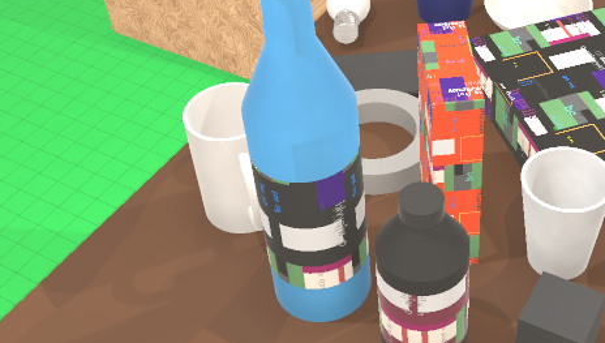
straight-line distance the bottle near x=423, y=281 to the bowl near x=535, y=0	0.485 m
the bowl near x=535, y=0 z distance from camera	0.971 m
the box near x=451, y=121 camera distance	0.626 m
proximity winner point x=65, y=12 vs the bottle near x=423, y=281	the bottle near x=423, y=281
farther object (point x=509, y=217 | point x=316, y=188)	point x=509, y=217
more remote of point x=305, y=159 and point x=232, y=106	point x=232, y=106
